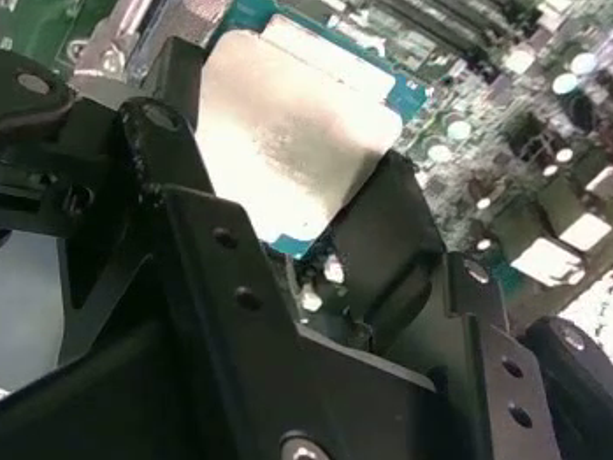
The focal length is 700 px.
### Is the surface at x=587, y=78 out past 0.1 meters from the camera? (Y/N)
Y

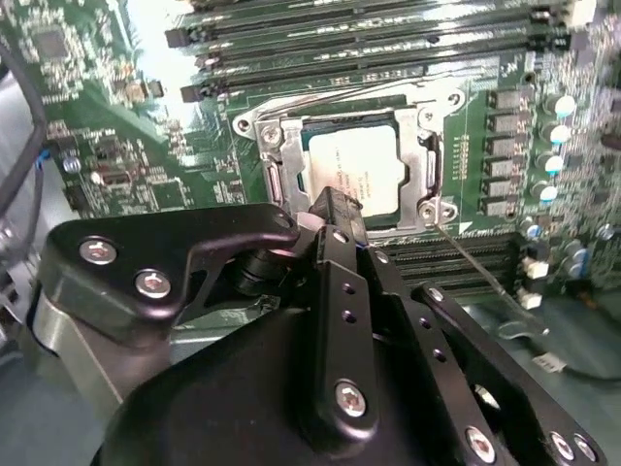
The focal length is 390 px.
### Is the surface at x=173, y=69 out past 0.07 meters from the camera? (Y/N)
Y

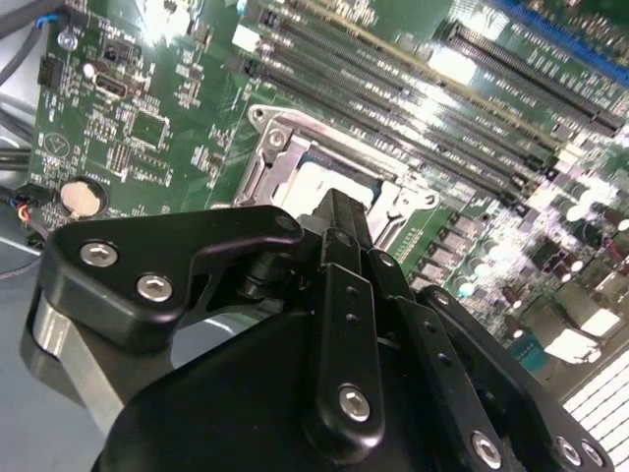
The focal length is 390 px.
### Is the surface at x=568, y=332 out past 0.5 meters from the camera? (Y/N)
N

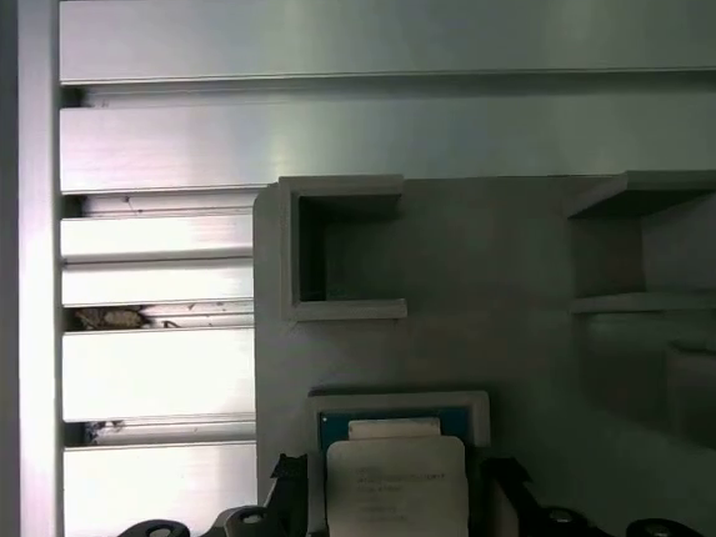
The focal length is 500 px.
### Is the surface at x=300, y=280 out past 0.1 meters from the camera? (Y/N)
Y

